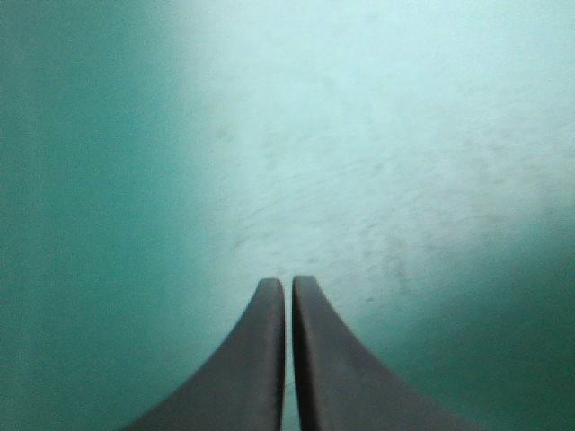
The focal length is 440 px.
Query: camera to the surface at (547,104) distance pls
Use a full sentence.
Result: The picture puts the surface at (547,104) at a depth of 34.5 cm.
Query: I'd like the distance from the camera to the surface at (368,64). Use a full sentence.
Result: Measured from the camera, the surface at (368,64) is 35.0 cm away.
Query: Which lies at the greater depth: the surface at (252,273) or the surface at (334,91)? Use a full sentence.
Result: Ranking the surface at (252,273) and the surface at (334,91) by depth, the farther comes out as the surface at (334,91).
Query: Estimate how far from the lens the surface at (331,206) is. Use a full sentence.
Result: In camera coordinates, the surface at (331,206) has a depth of 30.1 cm.
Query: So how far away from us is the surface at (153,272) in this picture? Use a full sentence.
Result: The distance from the camera to the surface at (153,272) is 27.7 cm.
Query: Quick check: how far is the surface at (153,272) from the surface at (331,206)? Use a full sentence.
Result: Between the surface at (153,272) and the surface at (331,206), the distance is 12.3 cm.
